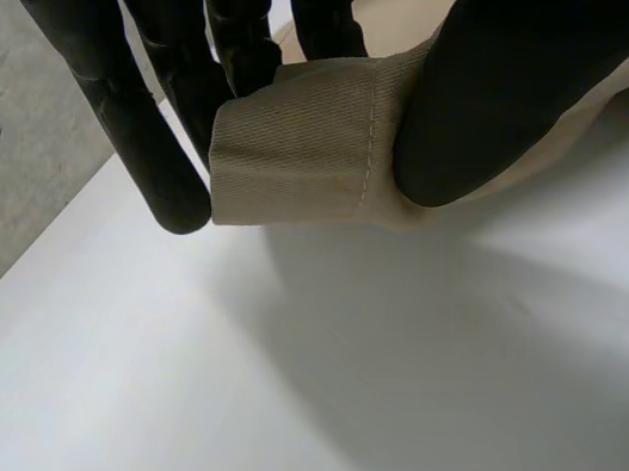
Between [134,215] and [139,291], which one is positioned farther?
[134,215]

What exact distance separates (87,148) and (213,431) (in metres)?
0.426

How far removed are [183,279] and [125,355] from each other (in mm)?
56

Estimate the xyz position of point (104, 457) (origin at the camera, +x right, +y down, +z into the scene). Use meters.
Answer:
(-0.108, 0.115, 0.240)

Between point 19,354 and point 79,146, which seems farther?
point 79,146

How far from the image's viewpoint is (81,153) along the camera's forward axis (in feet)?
1.727

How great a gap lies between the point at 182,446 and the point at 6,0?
0.478m

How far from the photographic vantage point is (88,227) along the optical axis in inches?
17.15

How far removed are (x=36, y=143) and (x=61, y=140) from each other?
25mm

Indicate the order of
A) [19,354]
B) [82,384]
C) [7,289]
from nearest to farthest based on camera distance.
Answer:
[82,384] < [19,354] < [7,289]

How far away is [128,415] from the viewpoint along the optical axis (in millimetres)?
248

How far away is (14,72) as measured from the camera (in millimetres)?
472

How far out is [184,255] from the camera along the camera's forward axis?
311 millimetres

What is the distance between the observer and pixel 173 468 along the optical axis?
213mm

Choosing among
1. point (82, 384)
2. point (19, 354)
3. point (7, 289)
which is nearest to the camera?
point (82, 384)

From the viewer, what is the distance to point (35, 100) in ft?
1.603

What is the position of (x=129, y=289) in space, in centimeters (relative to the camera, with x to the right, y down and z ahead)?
(-12.8, 3.7, 32.2)

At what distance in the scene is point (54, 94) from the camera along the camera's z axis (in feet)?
1.631

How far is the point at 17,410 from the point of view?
31.0 centimetres

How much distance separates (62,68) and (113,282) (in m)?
0.295

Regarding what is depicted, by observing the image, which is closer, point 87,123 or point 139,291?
point 139,291

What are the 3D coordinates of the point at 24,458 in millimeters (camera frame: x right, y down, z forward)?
(-172, 132, 274)

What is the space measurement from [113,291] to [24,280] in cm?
18.7
